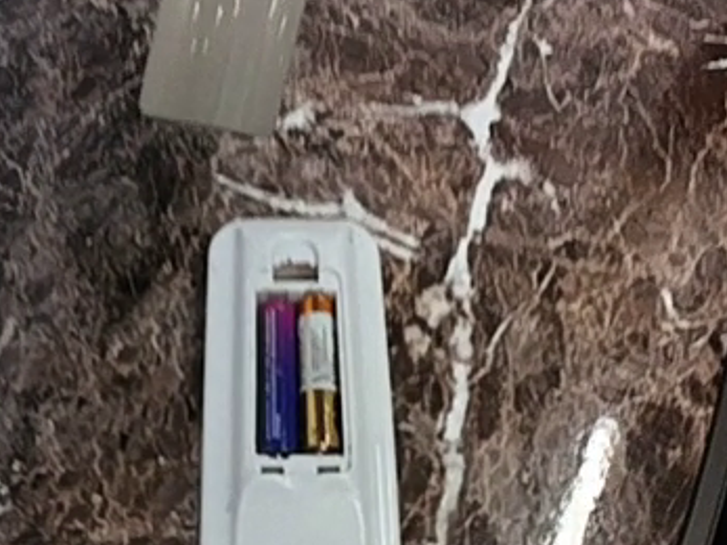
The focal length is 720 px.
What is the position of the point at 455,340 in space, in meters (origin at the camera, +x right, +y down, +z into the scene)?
(0.027, 0.020, 0.212)

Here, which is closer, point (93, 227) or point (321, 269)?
point (321, 269)

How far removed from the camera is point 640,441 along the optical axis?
20.2 cm

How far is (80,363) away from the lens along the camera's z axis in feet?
0.64

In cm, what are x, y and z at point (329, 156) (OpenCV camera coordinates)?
(-1.1, -4.0, 24.3)

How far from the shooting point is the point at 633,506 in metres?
0.19

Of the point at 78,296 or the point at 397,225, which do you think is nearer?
the point at 78,296

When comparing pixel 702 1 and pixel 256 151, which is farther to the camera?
pixel 702 1

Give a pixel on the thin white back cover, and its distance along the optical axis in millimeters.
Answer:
[225,28], 112 millimeters

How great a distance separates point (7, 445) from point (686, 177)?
0.25m

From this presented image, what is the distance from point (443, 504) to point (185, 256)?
0.348ft

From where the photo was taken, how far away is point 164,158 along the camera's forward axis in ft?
0.78

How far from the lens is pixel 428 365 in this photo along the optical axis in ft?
0.68

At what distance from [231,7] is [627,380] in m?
0.16

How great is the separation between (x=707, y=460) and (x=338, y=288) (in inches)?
4.95

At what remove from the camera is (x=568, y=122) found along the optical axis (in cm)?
26.7

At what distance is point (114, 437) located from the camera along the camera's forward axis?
0.604 ft

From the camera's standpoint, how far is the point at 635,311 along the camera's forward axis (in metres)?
0.23
